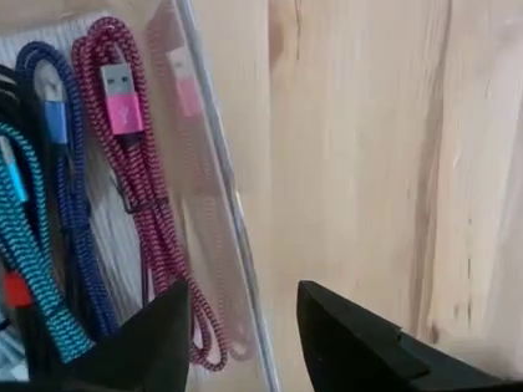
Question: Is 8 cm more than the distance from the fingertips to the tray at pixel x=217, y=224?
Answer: No.

